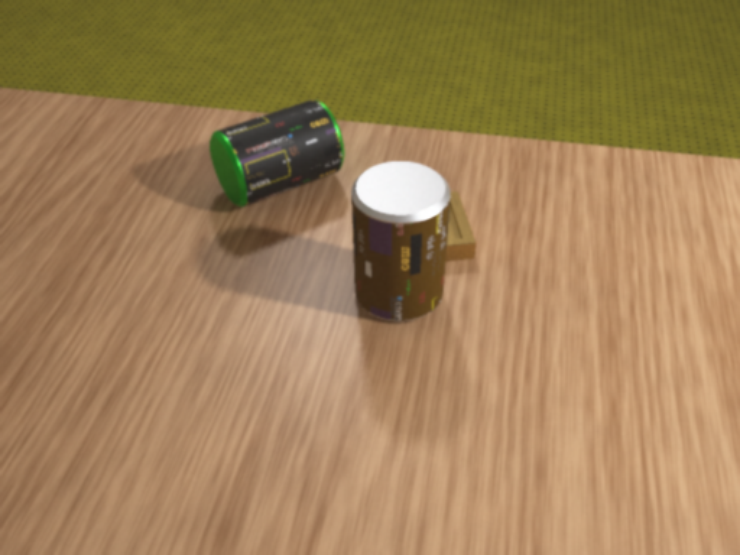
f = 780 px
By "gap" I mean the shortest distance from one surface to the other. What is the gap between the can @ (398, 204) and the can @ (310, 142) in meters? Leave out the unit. 0.118
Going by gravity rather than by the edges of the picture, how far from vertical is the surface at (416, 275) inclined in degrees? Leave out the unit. 0
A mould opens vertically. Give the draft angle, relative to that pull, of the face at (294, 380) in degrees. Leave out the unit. 90
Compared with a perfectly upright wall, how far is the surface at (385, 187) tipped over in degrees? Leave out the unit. 90
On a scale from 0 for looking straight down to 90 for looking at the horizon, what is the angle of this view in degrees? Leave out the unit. 47
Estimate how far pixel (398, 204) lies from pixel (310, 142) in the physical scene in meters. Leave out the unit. 0.187
